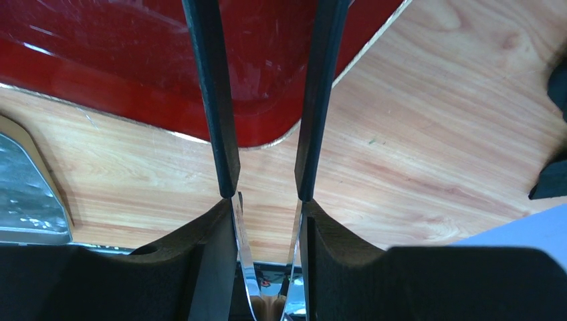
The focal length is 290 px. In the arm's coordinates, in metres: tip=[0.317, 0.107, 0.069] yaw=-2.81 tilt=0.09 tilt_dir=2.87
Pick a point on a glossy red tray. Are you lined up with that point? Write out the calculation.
Glossy red tray: pixel (99, 53)
Where the gripper would land: (266, 127)
Error right in the picture ≈ -0.073 m
Error up in the picture ≈ 0.057 m
Picture right, in the arm's axes = (cos(yaw), sin(yaw)) = (cos(-2.81), sin(-2.81)) = (-0.946, -0.326)
Picture up, in the arm's axes = (-sin(yaw), cos(yaw)) = (0.326, -0.946)
Move = error right × picture right + error up × picture up = -0.073 × (-0.946, -0.326) + 0.057 × (0.326, -0.946) = (0.088, -0.030) m
Goal = tip + move = (0.317, 0.107) + (0.088, -0.030) = (0.405, 0.077) m
Length of the move = √(0.088² + (-0.030)²) = 0.093 m
Lined up (within 0.02 m)? 0.093 ≥ 0.02, so no
